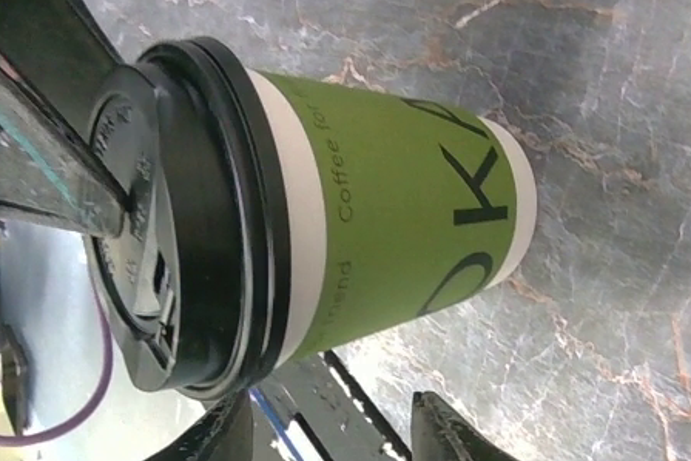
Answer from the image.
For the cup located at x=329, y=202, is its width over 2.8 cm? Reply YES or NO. YES
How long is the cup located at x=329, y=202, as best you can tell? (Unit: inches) 4.6 in
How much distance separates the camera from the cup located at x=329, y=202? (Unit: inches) 5.8 in
